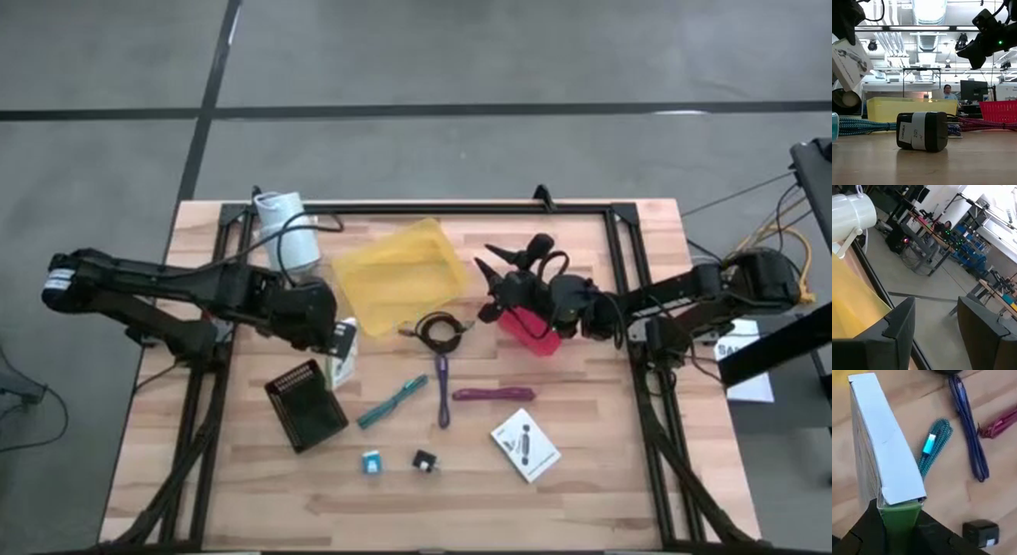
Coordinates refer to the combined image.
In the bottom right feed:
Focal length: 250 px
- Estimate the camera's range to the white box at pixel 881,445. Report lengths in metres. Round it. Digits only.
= 0.09
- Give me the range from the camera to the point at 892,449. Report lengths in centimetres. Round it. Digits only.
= 9
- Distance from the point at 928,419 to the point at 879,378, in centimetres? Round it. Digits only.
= 8
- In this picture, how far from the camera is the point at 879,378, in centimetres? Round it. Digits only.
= 28
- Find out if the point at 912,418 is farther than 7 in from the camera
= yes
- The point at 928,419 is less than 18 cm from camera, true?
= no
